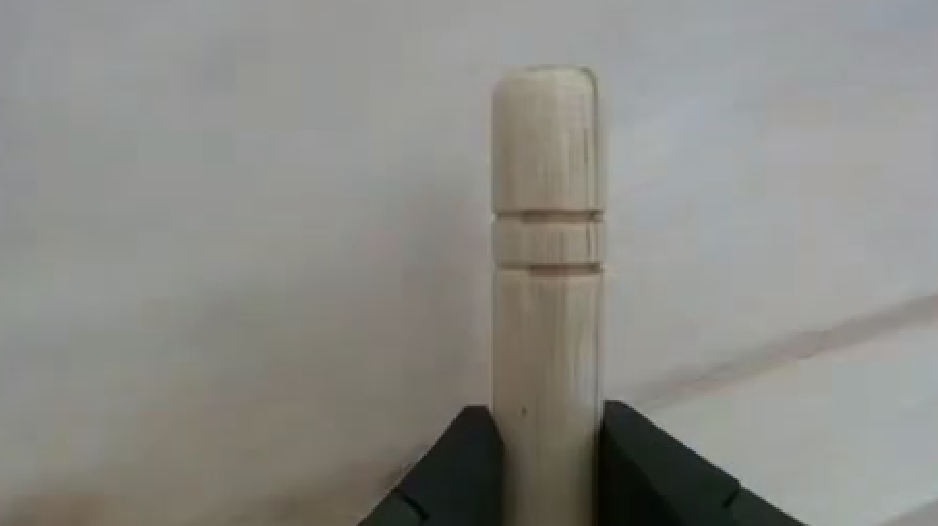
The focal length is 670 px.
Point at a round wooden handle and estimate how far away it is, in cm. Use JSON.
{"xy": [549, 375], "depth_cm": 9.0}
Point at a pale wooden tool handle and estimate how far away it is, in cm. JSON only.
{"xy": [549, 224], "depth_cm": 8.9}
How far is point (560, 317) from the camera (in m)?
0.089
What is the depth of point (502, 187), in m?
0.092
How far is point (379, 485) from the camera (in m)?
0.122
